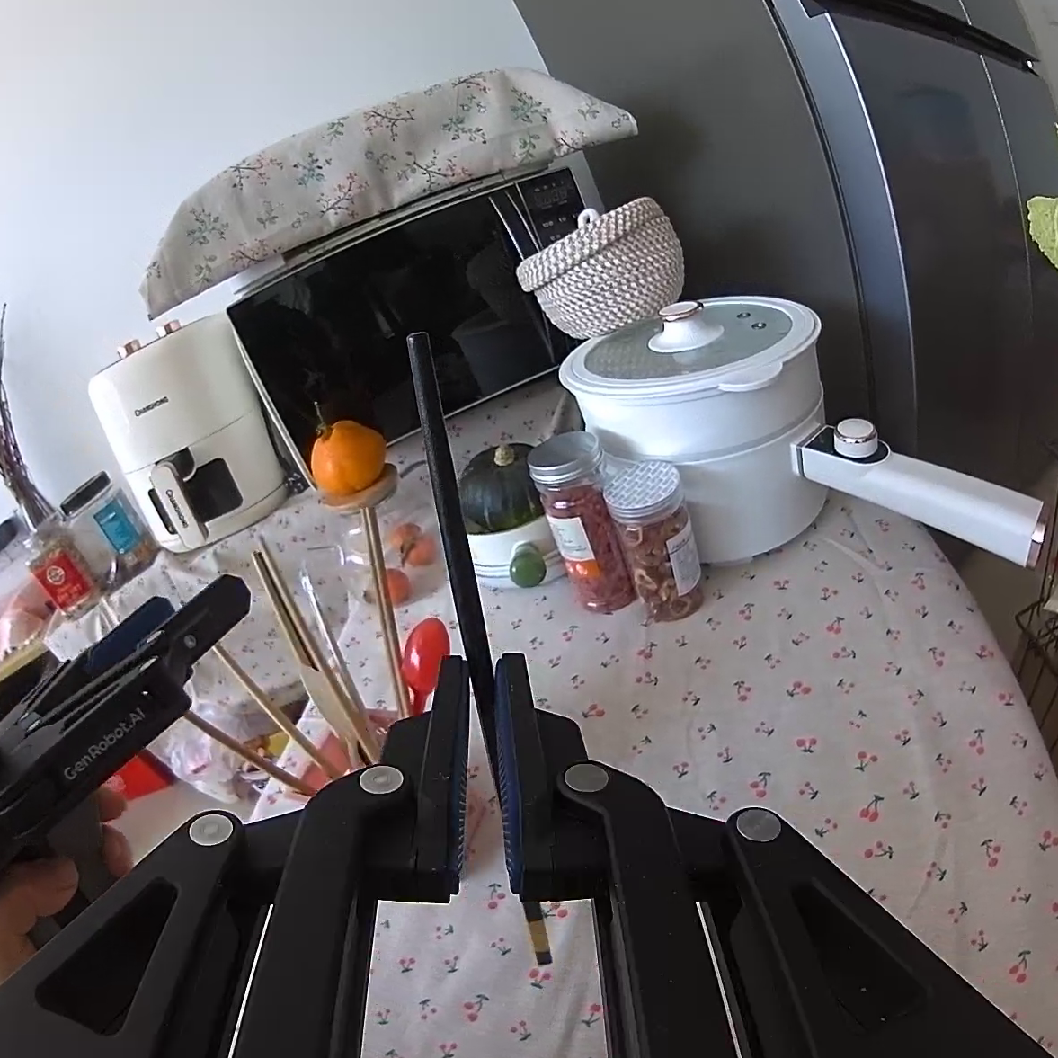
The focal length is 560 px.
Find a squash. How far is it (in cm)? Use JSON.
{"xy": [348, 455], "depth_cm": 52.2}
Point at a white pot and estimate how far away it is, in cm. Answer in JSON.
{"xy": [713, 386], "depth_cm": 34.2}
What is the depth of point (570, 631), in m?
0.460
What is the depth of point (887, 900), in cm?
18.1
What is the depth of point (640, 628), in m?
0.431
